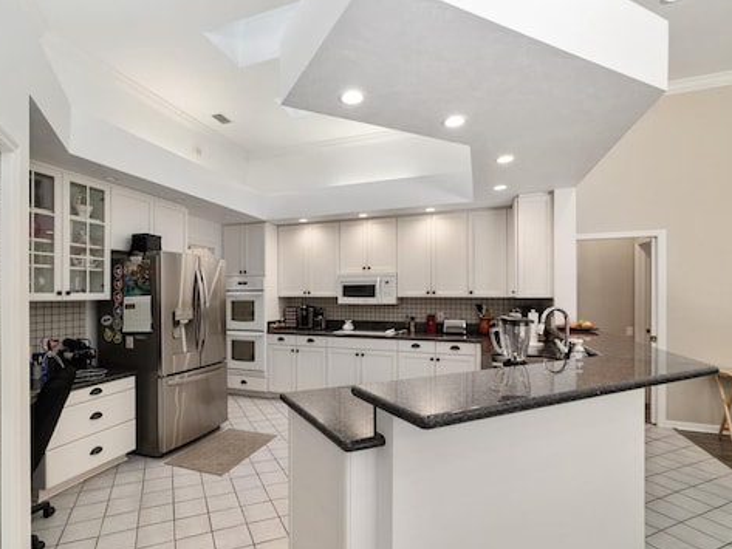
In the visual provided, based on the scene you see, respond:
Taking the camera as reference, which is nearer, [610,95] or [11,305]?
[11,305]

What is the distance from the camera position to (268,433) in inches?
145

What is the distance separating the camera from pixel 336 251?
5081 millimetres

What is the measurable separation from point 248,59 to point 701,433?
5.39 meters

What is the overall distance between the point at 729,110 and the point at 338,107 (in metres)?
4.20

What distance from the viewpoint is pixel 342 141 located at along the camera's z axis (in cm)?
499

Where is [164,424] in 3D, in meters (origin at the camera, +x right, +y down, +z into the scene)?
(-1.68, 1.24, 3.01)

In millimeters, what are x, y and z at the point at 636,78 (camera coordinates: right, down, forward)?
(1080, -794, 1771)

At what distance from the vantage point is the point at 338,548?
4.39ft

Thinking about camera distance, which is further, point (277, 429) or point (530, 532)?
point (277, 429)

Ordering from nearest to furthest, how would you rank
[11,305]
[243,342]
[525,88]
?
1. [11,305]
2. [525,88]
3. [243,342]

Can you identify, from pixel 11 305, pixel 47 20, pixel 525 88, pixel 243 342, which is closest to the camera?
pixel 11 305

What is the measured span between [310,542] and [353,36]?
1942 millimetres

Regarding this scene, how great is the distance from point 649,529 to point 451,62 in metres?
2.75

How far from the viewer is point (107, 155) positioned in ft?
8.81

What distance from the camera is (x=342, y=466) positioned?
1322mm

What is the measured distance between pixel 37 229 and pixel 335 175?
10.9 feet

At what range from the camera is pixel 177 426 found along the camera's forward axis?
3.13 m

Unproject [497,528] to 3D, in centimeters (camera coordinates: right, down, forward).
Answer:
(48, 95, 149)

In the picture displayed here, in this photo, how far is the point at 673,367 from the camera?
1893 millimetres

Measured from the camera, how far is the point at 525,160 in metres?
2.99

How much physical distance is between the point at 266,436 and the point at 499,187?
3208 mm

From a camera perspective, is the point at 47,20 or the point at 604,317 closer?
the point at 47,20
